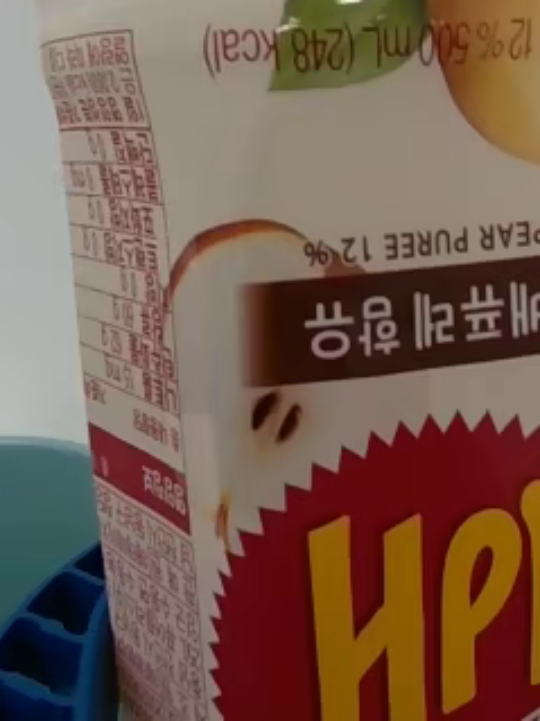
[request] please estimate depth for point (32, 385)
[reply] I'd estimate 632 mm.
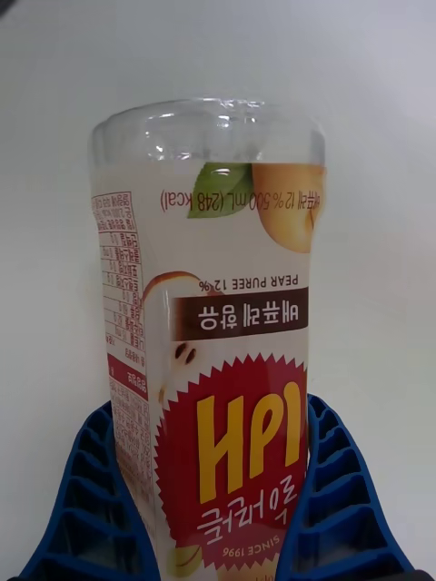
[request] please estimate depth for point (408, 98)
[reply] I'd estimate 315 mm.
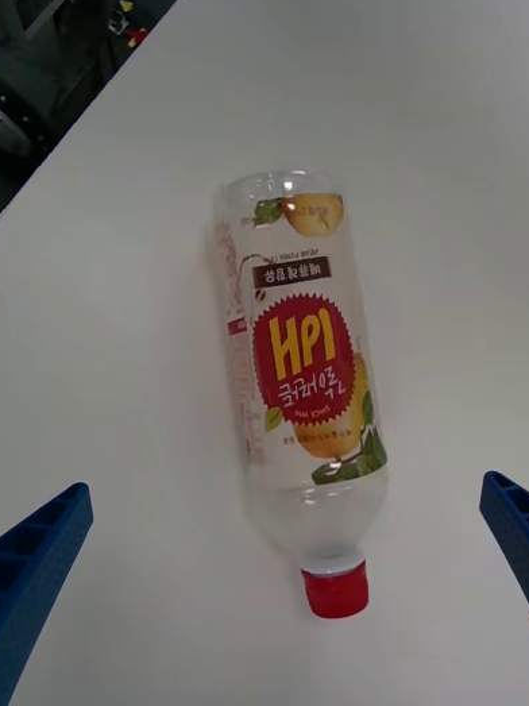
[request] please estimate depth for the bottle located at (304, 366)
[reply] I'd estimate 234 mm.
